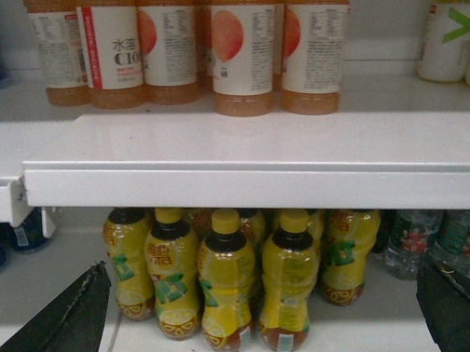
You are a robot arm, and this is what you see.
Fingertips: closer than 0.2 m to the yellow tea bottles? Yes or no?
No
